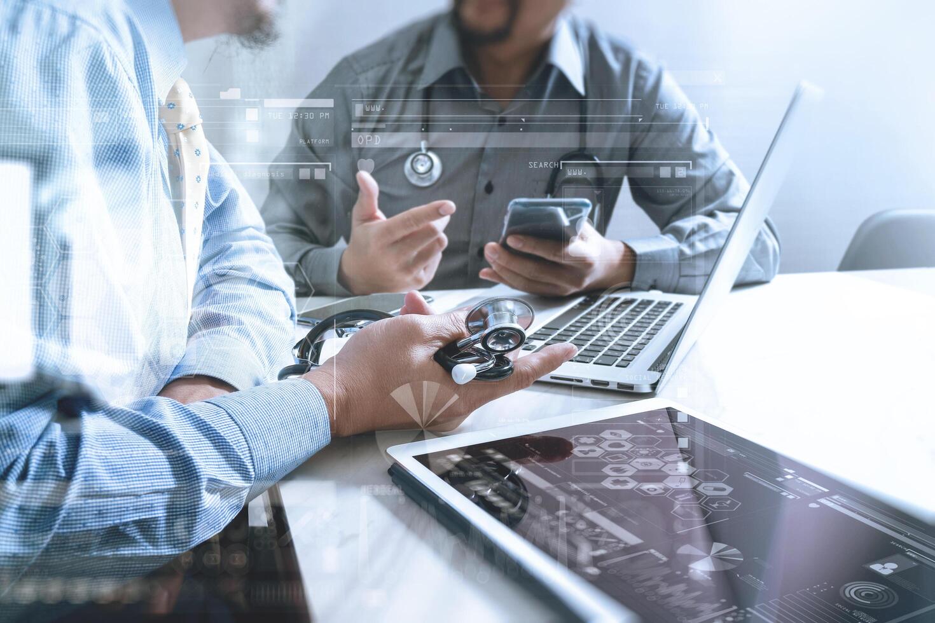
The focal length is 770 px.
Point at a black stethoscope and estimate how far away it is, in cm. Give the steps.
Location: (455, 358)
Endpoints: (294, 346), (525, 337)
Apparent size = sqrt((525 - 294)^2 + (346 - 337)^2) = 231 px
Real size ≈ 17.7 cm
Distance from the camera = focal length * real size / apparent size = 770 * 17.7 / 231 = 59.0 cm
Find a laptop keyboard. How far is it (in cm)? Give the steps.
Location: (607, 328)
Endpoints: (523, 348), (680, 306)
Apparent size = sqrt((680 - 523)^2 + (348 - 306)^2) = 163 px
Real size ≈ 15.4 cm
Distance from the camera = focal length * real size / apparent size = 770 * 15.4 / 163 = 72.7 cm
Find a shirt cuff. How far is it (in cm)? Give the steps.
Location: (278, 426)
Endpoints: (252, 498), (289, 379)
Apparent size = sqrt((289 - 252)^2 + (498 - 379)^2) = 125 px
Real size ≈ 8.3 cm
Distance from the camera = focal length * real size / apparent size = 770 * 8.3 / 125 = 51.1 cm
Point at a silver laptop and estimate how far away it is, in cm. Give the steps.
Location: (661, 318)
Endpoints: (574, 382), (821, 91)
Apparent size = sqrt((821 - 574)^2 + (382 - 91)^2) = 382 px
Real size ≈ 35.3 cm
Distance from the camera = focal length * real size / apparent size = 770 * 35.3 / 382 = 71.2 cm
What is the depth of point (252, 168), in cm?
54.9
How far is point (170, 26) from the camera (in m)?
0.552
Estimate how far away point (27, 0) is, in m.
0.462
